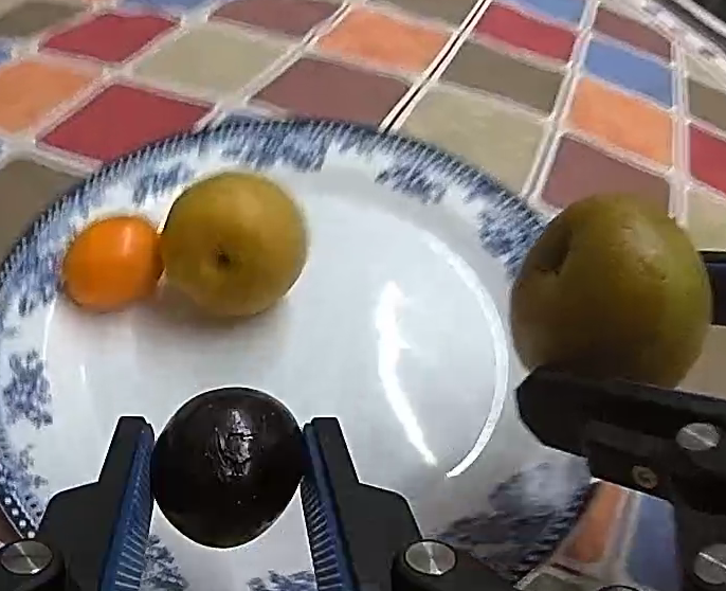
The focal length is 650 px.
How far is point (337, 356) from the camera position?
8.53 inches

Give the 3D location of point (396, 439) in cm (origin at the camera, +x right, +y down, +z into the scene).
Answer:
(1.1, 4.4, 19.9)

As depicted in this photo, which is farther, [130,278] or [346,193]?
[346,193]

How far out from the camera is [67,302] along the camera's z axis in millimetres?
210

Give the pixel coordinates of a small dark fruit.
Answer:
[230,482]

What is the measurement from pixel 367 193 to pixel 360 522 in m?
0.193

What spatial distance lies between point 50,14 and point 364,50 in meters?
0.217

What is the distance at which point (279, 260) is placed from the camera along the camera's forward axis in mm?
201

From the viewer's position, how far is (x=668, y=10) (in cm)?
50.3

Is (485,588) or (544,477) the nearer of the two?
(485,588)

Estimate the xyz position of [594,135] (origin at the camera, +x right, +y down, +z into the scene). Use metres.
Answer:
(0.130, -0.085, 0.335)

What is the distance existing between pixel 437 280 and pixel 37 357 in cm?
14.5

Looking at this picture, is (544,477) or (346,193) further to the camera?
(346,193)

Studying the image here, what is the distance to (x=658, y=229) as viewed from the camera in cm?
12.7

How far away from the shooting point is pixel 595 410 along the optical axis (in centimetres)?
12.1

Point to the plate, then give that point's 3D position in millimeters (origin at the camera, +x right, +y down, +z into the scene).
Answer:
(431,189), at (29, -44, 268)

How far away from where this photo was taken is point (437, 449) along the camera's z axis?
19.7 centimetres

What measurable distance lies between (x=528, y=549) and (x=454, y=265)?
0.115 meters

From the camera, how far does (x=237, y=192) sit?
0.650 feet
